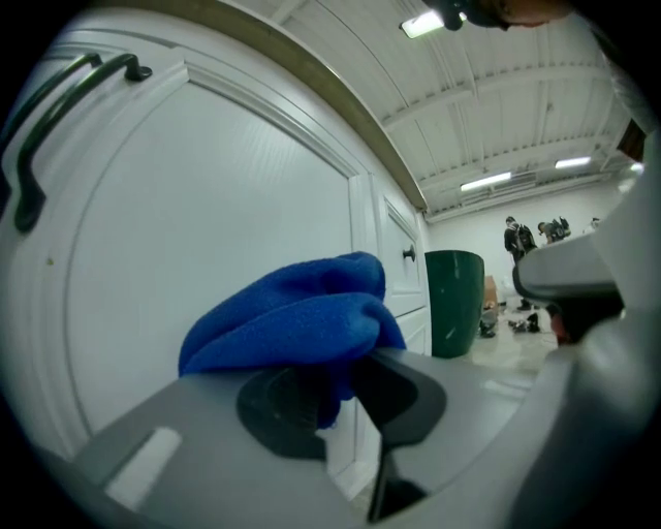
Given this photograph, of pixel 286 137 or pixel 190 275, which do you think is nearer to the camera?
pixel 190 275

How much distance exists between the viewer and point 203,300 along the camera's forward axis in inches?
2.36

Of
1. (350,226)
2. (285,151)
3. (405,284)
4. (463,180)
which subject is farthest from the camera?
(463,180)

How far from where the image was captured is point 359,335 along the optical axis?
0.074m

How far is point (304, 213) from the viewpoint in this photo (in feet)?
0.383

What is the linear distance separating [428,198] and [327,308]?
4.436 m

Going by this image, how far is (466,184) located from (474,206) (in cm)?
95.0

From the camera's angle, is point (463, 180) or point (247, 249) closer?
point (247, 249)

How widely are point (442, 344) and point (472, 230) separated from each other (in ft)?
13.799

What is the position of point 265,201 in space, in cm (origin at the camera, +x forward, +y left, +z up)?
(9.3, 4.4, 4.1)

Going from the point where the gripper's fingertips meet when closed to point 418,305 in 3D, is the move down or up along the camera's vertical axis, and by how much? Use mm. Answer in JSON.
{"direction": "down", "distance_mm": 38}

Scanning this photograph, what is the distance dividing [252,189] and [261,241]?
35mm

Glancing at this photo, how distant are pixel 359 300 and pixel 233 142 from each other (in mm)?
131

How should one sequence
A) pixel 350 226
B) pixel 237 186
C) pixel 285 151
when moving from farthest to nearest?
pixel 350 226 > pixel 285 151 > pixel 237 186

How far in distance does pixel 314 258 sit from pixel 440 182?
392.6cm

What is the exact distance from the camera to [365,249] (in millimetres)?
169

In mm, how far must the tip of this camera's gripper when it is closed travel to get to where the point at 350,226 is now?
107

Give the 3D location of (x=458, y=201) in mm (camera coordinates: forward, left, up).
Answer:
(3491, -3479, 1734)

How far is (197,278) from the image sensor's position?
0.059 meters

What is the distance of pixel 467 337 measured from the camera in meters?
0.751

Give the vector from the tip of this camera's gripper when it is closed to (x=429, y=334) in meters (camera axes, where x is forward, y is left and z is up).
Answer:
(0.257, -0.255, -0.140)

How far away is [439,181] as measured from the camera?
2737mm

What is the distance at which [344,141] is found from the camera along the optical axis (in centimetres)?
18.7

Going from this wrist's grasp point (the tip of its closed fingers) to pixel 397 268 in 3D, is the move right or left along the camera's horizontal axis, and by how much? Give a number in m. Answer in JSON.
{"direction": "right", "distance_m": 0.097}

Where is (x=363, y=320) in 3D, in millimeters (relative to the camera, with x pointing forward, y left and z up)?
(77, -15, -30)

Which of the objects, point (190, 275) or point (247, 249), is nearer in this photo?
point (190, 275)

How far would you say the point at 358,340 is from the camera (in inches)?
2.87
